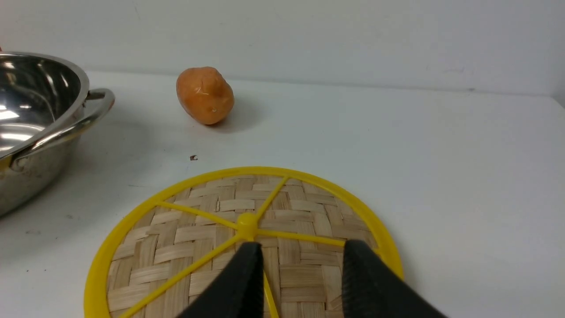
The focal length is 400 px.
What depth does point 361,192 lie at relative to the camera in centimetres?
38.6

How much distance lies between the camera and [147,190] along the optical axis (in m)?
0.385

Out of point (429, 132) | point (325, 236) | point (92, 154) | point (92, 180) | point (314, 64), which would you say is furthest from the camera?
point (314, 64)

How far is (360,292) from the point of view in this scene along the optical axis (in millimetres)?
94

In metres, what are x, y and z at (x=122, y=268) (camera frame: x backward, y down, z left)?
(-0.281, 0.072, 0.117)

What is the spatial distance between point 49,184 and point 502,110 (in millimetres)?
539

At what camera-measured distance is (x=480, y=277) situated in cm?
30.5

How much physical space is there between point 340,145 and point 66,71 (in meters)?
0.308

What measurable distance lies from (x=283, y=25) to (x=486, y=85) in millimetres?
297

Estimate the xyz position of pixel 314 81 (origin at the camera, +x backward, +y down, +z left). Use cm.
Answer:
(-59.5, -12.5, -3.5)

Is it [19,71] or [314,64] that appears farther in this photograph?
[314,64]

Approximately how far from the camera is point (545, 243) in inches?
13.17

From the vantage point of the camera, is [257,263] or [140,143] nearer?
[257,263]

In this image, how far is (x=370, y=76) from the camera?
0.580m

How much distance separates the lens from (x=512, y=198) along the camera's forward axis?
38.3 cm

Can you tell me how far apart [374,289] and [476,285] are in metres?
0.251

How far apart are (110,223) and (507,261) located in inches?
12.94

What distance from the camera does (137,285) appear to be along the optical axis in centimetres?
26.6

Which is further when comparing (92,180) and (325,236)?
(92,180)

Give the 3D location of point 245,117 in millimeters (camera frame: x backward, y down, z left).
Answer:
(-505, -61, 58)

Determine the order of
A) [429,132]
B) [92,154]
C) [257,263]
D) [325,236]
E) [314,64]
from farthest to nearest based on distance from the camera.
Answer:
[314,64] → [429,132] → [92,154] → [325,236] → [257,263]

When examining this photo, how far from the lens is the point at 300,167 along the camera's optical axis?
1.376 feet

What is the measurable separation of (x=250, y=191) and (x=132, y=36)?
380 millimetres
